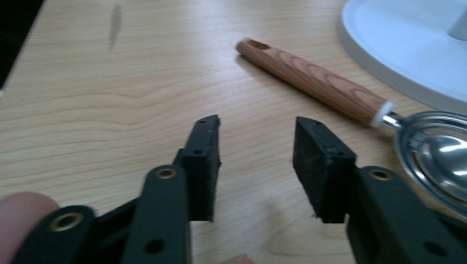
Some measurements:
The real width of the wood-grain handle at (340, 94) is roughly 2 cm.
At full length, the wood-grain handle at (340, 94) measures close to 12 cm.
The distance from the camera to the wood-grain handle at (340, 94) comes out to 15 cm.
